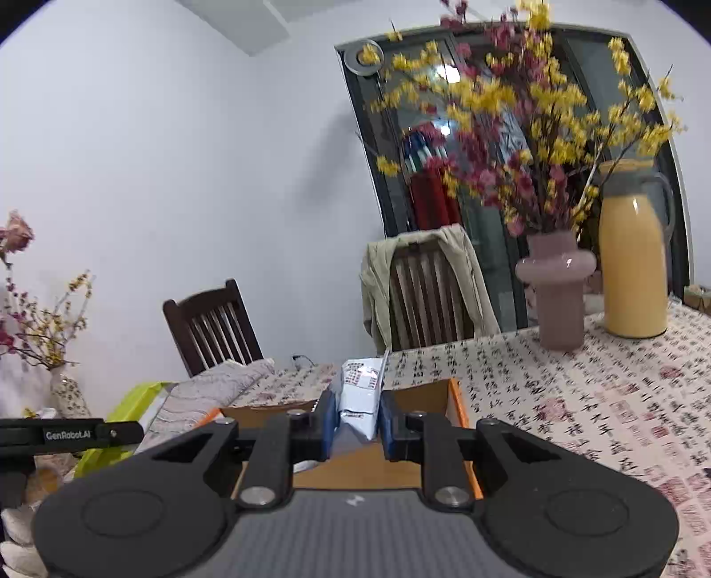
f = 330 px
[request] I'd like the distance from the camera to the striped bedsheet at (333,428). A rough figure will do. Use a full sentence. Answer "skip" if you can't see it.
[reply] skip
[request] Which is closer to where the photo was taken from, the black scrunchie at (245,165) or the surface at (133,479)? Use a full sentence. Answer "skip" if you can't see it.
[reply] skip
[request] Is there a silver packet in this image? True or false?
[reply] True.
